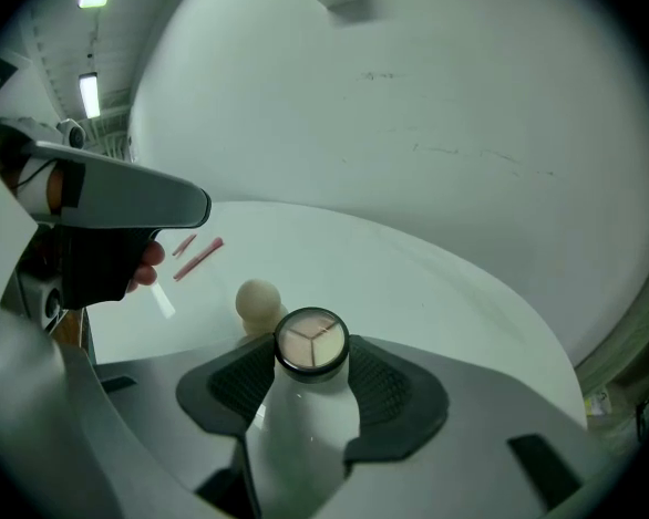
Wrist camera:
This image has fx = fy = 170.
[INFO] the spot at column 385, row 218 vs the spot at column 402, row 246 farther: spot at column 385, row 218
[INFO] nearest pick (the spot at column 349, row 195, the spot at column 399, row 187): spot at column 399, row 187
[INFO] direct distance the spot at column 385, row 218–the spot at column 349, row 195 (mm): 107
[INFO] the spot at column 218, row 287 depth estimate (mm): 196
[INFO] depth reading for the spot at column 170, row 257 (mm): 255
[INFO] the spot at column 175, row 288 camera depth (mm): 188
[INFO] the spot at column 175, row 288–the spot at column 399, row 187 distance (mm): 453
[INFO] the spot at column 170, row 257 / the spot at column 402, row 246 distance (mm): 442
